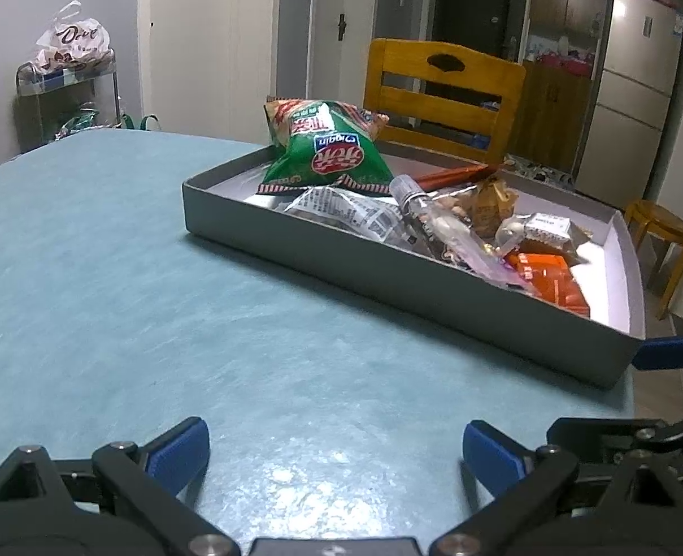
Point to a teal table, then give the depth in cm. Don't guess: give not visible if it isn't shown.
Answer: 70,283, 23.5 cm
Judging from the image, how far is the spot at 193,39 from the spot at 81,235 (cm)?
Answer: 199.7
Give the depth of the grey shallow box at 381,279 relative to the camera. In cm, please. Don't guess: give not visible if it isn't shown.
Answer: 22.7
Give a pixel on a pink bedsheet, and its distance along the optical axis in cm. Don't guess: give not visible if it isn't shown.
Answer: not visible
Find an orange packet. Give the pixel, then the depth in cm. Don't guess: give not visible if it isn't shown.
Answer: 548,279, 23.4 cm
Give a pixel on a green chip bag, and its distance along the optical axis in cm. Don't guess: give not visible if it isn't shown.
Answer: 330,156, 29.8 cm
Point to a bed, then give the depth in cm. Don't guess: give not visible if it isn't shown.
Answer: not visible
